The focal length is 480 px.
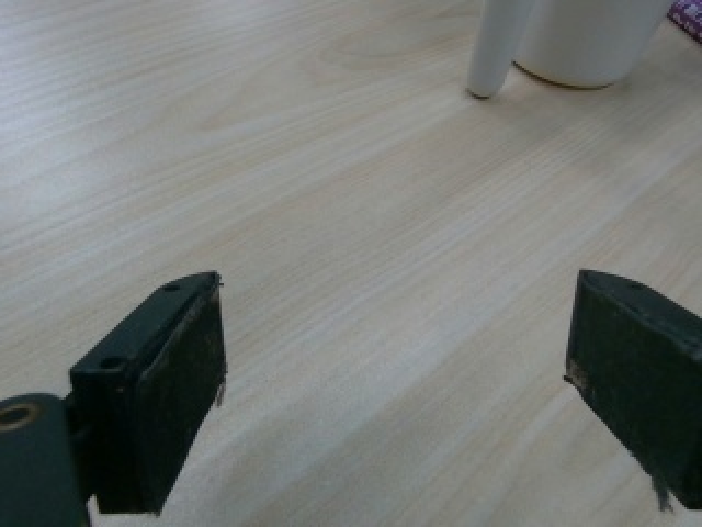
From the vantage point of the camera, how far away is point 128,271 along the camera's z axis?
0.153 metres

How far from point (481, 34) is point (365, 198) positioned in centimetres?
9.4

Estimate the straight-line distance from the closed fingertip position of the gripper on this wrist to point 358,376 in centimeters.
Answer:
3.6

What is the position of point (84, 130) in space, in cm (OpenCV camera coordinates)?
(-10.7, -5.3, 19.2)

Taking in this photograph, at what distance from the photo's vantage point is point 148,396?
0.212 feet

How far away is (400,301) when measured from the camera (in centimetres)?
15.3

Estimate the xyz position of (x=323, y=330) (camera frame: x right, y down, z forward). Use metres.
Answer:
(-0.008, 0.020, 0.145)

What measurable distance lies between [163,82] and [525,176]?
0.164 m

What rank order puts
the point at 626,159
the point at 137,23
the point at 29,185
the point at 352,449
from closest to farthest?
the point at 352,449 < the point at 29,185 < the point at 626,159 < the point at 137,23

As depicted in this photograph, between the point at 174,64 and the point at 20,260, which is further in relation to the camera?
the point at 174,64

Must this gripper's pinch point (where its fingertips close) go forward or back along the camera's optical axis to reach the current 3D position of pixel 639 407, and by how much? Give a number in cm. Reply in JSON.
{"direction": "back", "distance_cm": 3.5}

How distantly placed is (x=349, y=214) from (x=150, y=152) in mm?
83

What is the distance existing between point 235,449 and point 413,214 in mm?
100

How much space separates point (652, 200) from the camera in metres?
0.191

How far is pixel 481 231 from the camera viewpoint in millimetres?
174

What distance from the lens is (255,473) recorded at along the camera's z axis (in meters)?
0.120

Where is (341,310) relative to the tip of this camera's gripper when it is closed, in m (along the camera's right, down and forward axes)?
(-0.015, 0.007, 0.037)

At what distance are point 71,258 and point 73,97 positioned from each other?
0.089m

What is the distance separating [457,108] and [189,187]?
0.125 meters

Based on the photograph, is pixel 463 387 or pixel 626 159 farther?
pixel 626 159

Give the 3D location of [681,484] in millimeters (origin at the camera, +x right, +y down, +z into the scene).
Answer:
(49, 32, 68)

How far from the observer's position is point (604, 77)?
0.227 m

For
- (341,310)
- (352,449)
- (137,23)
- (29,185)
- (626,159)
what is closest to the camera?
(352,449)

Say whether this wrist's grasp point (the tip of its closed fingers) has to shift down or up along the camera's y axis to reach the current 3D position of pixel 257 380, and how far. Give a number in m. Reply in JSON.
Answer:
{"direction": "down", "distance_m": 0.025}

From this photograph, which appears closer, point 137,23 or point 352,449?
point 352,449

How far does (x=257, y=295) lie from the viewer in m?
0.151

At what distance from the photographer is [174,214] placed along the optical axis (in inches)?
6.65
